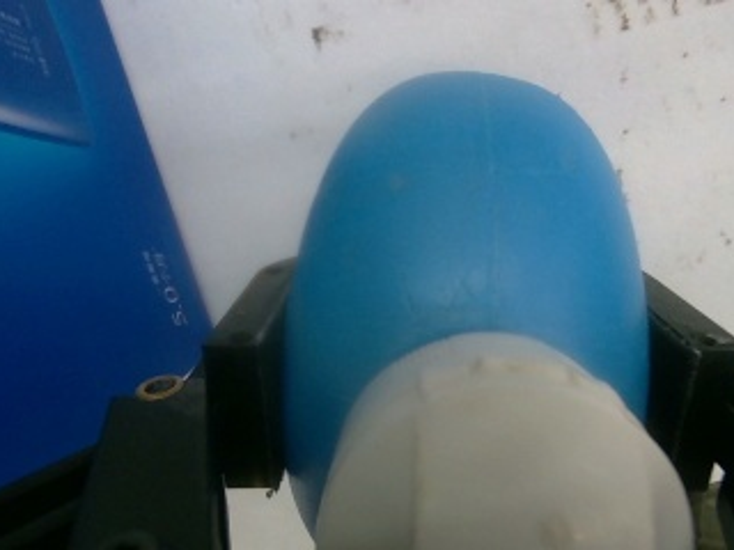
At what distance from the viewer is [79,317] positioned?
0.153 m

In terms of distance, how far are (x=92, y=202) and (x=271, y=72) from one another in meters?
0.092

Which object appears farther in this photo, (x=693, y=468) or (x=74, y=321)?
(x=74, y=321)

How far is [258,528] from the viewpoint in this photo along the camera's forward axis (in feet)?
0.843

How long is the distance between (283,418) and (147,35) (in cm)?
19.9

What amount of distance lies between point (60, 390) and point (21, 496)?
0.267 ft

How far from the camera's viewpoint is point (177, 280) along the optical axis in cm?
21.6

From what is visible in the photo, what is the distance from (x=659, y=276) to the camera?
22.2 cm

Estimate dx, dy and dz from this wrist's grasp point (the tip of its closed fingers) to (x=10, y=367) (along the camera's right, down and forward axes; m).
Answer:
(-0.102, 0.015, 0.012)

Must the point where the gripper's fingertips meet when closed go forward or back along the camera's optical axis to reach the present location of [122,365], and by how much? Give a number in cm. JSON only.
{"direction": "forward", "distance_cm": 5.5}

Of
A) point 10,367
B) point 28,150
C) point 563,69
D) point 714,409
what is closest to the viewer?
point 714,409

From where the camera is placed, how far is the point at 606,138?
0.697ft

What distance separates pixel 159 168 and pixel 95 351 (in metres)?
0.099

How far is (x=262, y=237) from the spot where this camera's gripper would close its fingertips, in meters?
0.135

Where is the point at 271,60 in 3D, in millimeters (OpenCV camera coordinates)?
(-40, -91, 215)

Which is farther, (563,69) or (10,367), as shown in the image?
(563,69)

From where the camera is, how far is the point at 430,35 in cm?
20.9

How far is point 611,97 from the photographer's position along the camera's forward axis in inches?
8.24

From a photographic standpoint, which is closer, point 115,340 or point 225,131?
point 115,340

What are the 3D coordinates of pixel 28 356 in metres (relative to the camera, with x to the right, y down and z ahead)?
(-0.085, 0.021, 0.131)

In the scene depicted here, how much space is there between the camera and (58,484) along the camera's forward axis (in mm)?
69

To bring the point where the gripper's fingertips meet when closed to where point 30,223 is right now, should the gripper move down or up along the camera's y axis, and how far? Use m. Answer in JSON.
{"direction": "up", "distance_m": 0.022}

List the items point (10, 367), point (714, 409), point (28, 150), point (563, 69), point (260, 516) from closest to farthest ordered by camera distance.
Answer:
1. point (714, 409)
2. point (10, 367)
3. point (28, 150)
4. point (563, 69)
5. point (260, 516)

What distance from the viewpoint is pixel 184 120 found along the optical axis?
0.221m

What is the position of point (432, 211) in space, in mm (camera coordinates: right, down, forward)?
(10, -9, 74)

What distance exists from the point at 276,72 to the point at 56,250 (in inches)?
4.56

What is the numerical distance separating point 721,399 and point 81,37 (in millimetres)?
224
